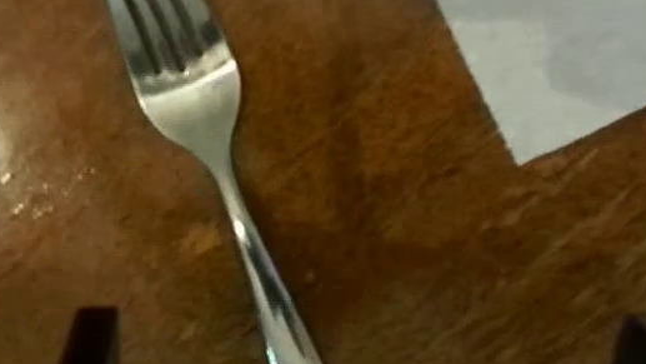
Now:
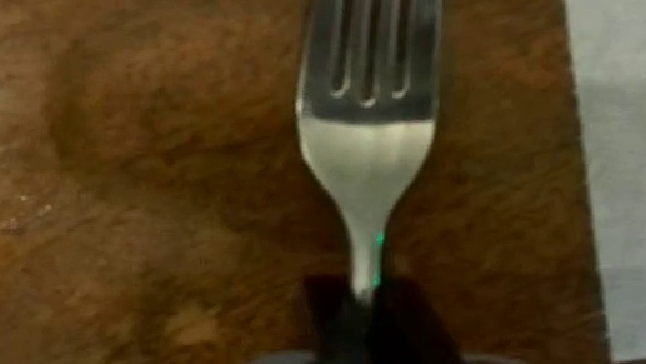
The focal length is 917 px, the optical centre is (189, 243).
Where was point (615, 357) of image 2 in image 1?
[518, 160]
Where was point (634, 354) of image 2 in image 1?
[531, 154]
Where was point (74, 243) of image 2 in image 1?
[96, 207]
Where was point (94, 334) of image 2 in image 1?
[133, 268]
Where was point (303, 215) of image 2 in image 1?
[253, 132]
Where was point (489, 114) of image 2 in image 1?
[364, 13]
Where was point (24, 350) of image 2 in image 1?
[86, 296]
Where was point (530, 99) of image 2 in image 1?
out of view
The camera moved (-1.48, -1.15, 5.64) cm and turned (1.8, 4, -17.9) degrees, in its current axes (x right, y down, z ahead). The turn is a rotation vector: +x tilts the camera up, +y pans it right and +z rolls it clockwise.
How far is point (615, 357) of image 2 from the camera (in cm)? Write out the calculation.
Same point in image 1: (518, 160)
Lens distortion: small
With the camera's turn undone = (518, 160) rotated by (-1.8, -4, 17.9) degrees = (453, 283)
Shift in x = 453 - 615 = -162 px
Pixels from centre = 453 - 189 = 264 px
Depth = (focal length · move right - pixels from centre · move ahead) / shift = (917 · (-1.48) - 264 · 5.64) / (-162) = (-1357.16 - 1488.96) / (-162) = -2846.12 / (-162) = 17.6 cm
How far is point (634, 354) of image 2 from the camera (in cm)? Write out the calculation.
Same point in image 1: (531, 154)
Lens distortion: small
With the camera's turn undone = (531, 154) rotated by (-1.8, -4, 17.9) degrees = (467, 281)
Shift in x = 467 - 634 = -167 px
Pixels from centre = 467 - 189 = 278 px
Depth = (focal length · move right - pixels from centre · move ahead) / shift = (917 · (-1.48) - 278 · 5.64) / (-167) = (-1357.16 - 1567.92) / (-167) = -2925.08 / (-167) = 17.5 cm
